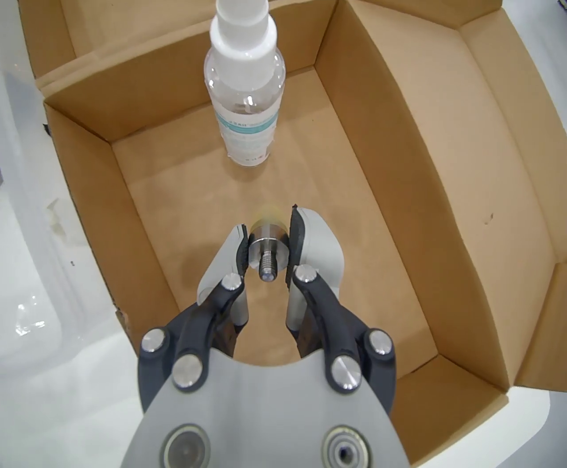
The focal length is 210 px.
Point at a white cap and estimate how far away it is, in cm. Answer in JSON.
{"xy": [242, 26], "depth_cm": 6.9}
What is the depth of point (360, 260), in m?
0.195
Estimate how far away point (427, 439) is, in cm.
14.0
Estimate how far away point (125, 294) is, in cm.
12.3
